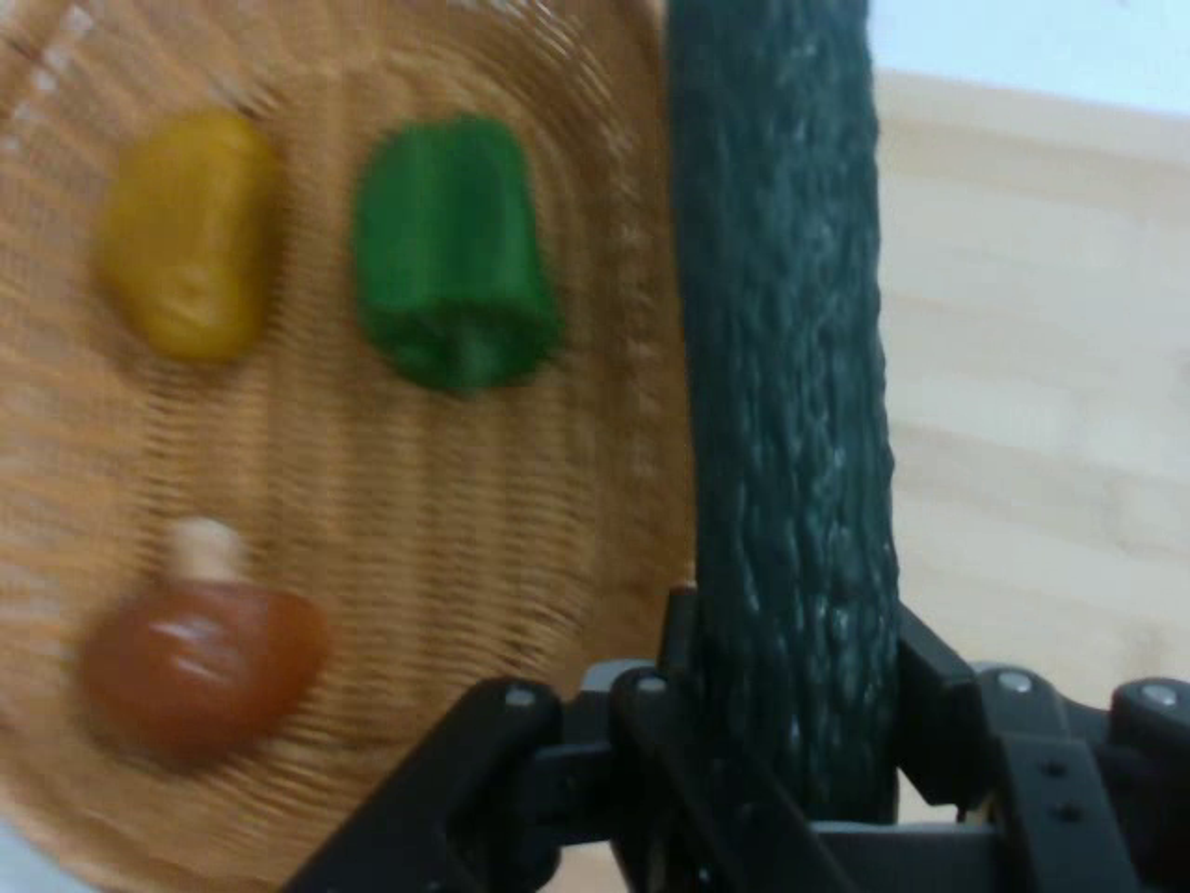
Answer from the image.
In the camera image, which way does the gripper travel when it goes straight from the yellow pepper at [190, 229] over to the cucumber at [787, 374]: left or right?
right
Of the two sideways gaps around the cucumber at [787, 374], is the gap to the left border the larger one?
yes
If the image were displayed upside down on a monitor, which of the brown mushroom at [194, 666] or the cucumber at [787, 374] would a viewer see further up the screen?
the brown mushroom
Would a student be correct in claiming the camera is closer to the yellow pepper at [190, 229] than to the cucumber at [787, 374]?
no
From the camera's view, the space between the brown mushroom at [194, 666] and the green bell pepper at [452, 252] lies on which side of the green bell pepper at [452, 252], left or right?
left
